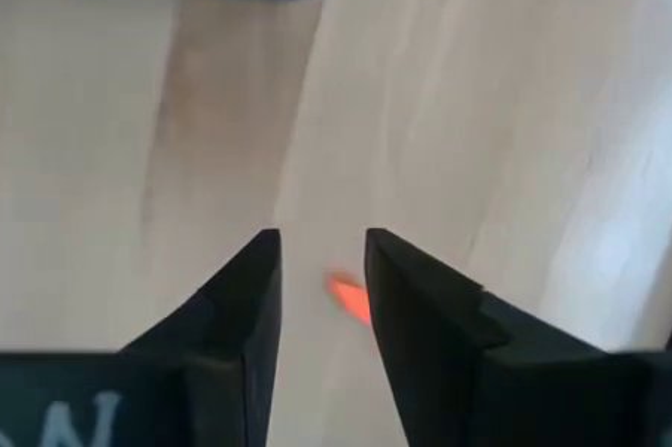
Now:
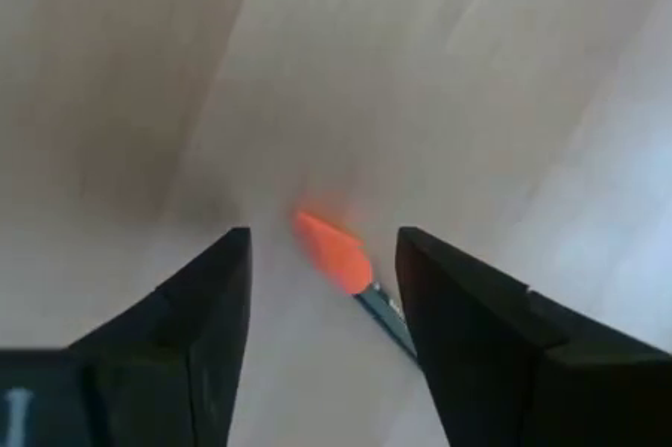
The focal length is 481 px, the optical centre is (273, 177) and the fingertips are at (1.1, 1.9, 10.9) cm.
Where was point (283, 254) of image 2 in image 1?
[323, 305]
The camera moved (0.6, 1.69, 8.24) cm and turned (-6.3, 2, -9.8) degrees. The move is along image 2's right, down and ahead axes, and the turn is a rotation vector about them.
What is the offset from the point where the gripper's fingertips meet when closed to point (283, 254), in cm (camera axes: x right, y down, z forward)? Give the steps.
Match in image 1: (323, 305)
Lens distortion: small
Without the rotation = (323, 305) rotated by (6.3, -2, 9.8) degrees = (288, 255)
Shift in x = 288 - 283 = 5 px, too small to triangulate
Estimated depth ≈ 12.0 cm
Right of the camera = (x - centre x) × depth / focal length = (283 - 273) × 12.0 / 481 = 0.2 cm
Down from the camera = (y - centre y) × depth / focal length = (254 - 177) × 12.0 / 481 = 1.9 cm
Offset = (right, down, depth) - fingertips = (0.2, 1.9, 12.0) - (1.1, 1.9, 10.9) = (-0.9, 0.0, 1.1) cm
If I closed now, would that point be between the fingertips? maybe
